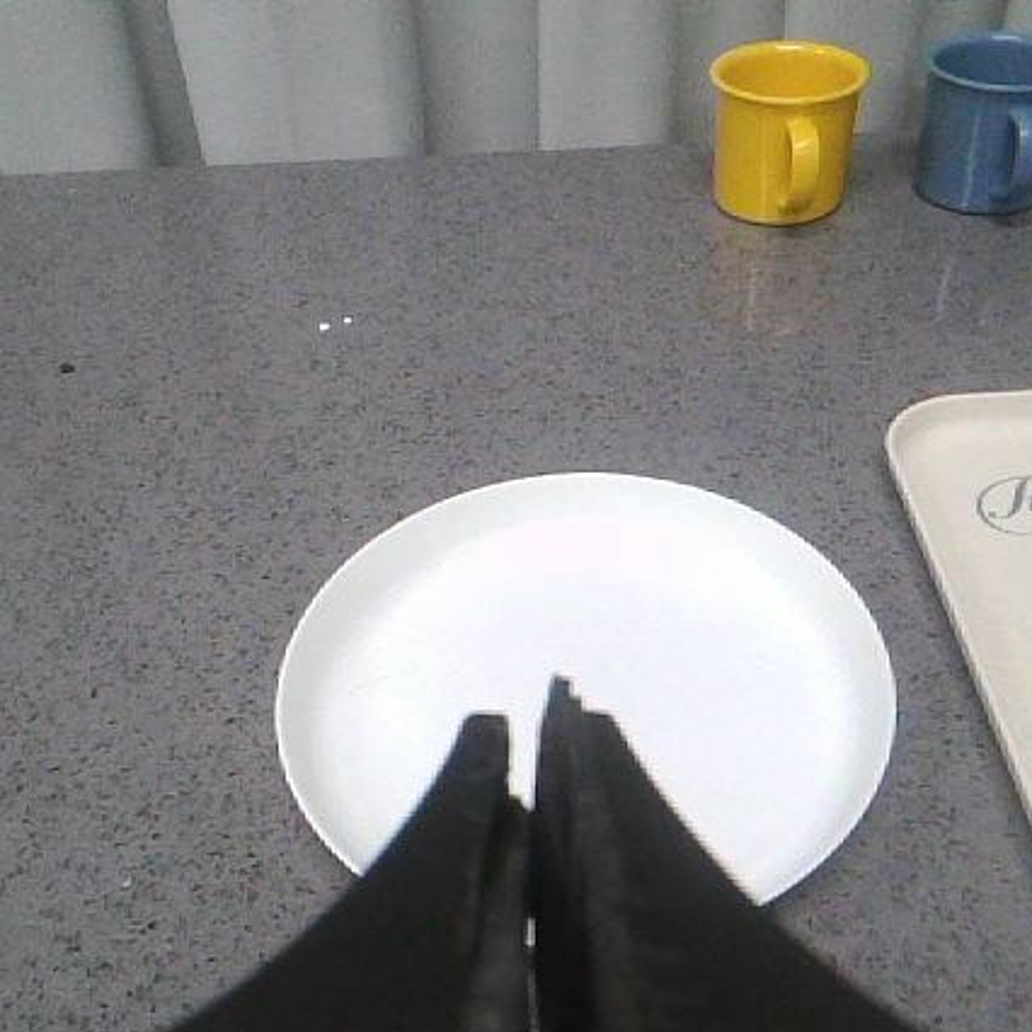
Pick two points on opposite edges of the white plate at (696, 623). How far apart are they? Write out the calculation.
Actual span: about 18.6 cm
Edge pixels: (284, 658), (896, 702)
Span in the image = sqrt((896 - 284)^2 + (702 - 658)^2) = 614 px
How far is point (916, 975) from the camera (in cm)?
30.3
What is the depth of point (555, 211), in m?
0.64
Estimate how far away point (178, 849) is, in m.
0.34
